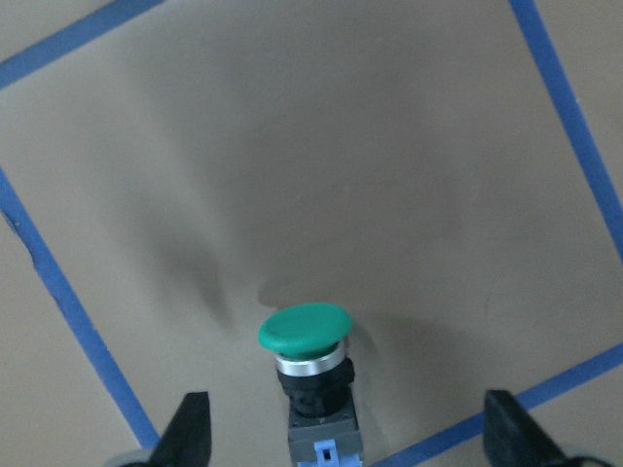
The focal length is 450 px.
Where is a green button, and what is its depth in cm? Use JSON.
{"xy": [304, 331], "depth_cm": 17.3}
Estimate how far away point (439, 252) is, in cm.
20.4
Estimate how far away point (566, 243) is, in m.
0.207
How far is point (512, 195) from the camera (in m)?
0.203
